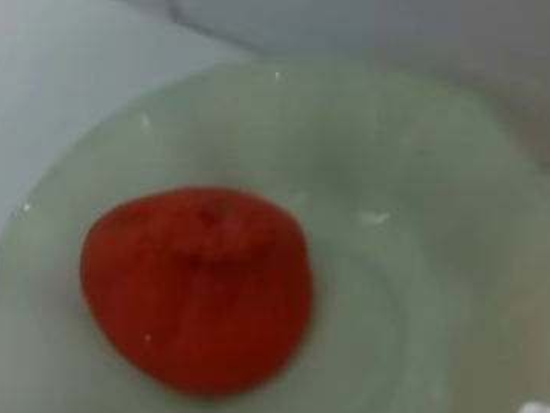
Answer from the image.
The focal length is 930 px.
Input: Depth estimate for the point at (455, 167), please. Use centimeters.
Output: Roughly 38.3 centimeters.
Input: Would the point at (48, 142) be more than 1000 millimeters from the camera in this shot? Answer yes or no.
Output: no
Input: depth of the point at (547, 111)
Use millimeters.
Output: Looks like 390 millimeters.
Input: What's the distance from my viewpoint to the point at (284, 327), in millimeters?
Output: 349 millimeters.
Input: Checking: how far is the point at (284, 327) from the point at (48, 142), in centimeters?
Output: Looks like 19.8 centimeters.
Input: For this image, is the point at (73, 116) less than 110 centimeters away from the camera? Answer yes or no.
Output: yes
